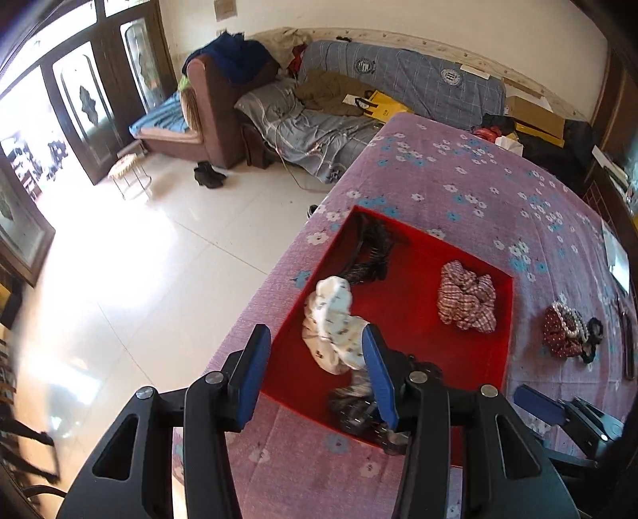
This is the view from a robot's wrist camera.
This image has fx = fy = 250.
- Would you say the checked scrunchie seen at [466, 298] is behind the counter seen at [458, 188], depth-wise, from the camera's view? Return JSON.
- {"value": false}
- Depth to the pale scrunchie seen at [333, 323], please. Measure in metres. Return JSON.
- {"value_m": 0.184}
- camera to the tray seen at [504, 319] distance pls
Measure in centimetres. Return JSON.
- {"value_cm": 22.7}
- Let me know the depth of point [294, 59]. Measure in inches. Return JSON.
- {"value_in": 54.2}
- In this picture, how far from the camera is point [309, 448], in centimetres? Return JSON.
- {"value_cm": 18.5}
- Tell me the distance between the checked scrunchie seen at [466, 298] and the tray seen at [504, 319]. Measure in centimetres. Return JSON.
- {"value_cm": 6.7}
